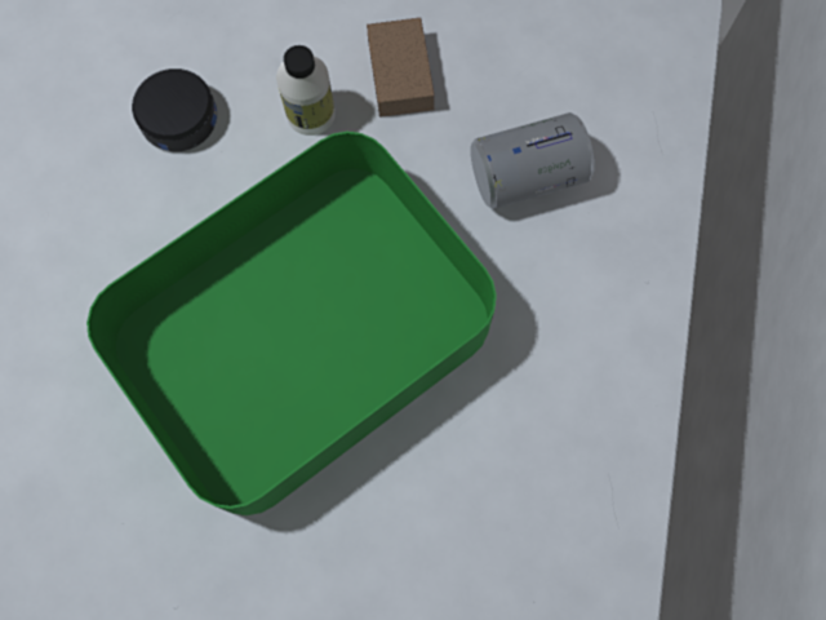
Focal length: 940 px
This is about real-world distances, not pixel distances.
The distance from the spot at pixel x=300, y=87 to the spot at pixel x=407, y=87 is 12 cm.
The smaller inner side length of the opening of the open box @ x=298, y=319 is 24 cm.
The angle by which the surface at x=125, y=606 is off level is 0°.
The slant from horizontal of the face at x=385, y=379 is 0°.
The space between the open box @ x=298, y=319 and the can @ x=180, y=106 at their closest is 11 cm.
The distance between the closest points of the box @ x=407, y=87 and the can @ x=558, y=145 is 7 cm.
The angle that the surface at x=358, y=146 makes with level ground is 90°.
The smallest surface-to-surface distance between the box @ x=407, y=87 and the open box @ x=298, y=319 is 6 cm.
